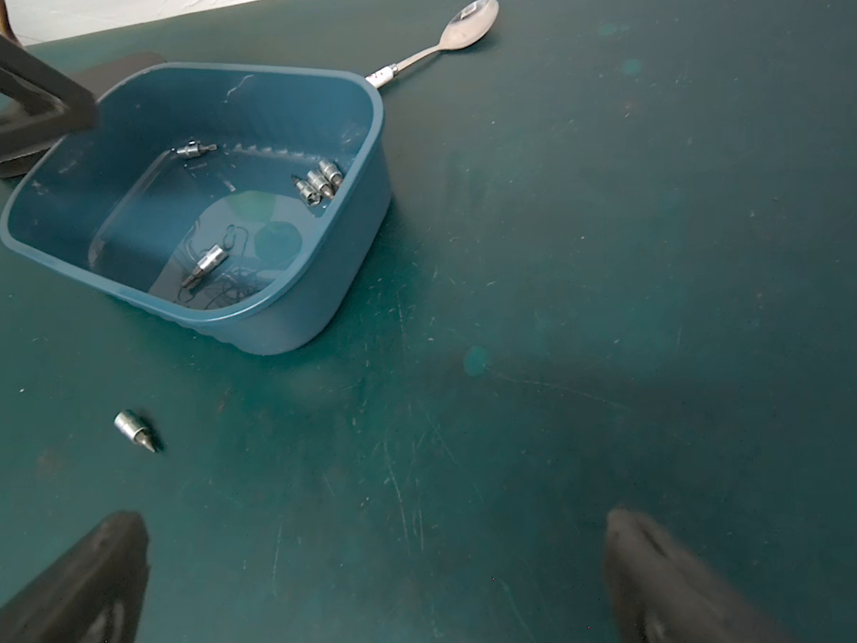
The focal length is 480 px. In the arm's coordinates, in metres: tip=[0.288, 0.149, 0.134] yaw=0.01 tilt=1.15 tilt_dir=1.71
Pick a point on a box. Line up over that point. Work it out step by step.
Box: at (320, 297)
Spot straight below the gripper: (446, 613)
Gap right in the picture ~ -0.049 m
Gap up in the picture ~ 0.129 m
Picture right, in the arm's axes = (cos(yaw), sin(yaw)) = (cos(0.01), sin(0.01)) = (1.000, 0.010)
Picture up, in the arm's axes = (-sin(yaw), cos(yaw)) = (-0.010, 1.000)
Move = gap right * picture right + gap up * picture up = -0.049 * (1.000, 0.010) + 0.129 * (-0.010, 1.000) = (-0.050, 0.129) m
Goal = tip + move = (0.288, 0.149) + (-0.050, 0.129) = (0.238, 0.278) m
Distance to move = sqrt((-0.050)**2 + 0.129**2) = 0.138 m
Lined up to begin with (within 0.02 m)? 0.138 >= 0.02, so no
